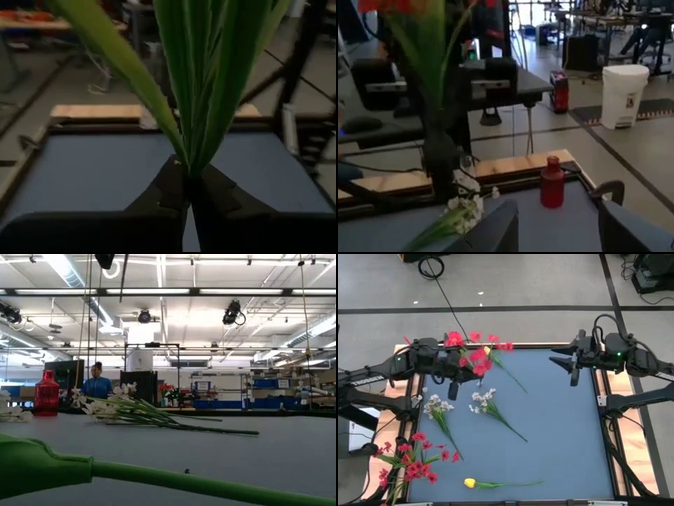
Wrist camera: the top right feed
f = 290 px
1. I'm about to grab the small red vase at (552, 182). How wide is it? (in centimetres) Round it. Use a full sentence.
The small red vase at (552, 182) measures 6 cm across.
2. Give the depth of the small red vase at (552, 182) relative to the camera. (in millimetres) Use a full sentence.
From the viewpoint of this photo, the small red vase at (552, 182) is 698 mm away.
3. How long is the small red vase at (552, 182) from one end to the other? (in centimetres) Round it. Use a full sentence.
Taking its longest dimension, the small red vase at (552, 182) measures about 13 cm.
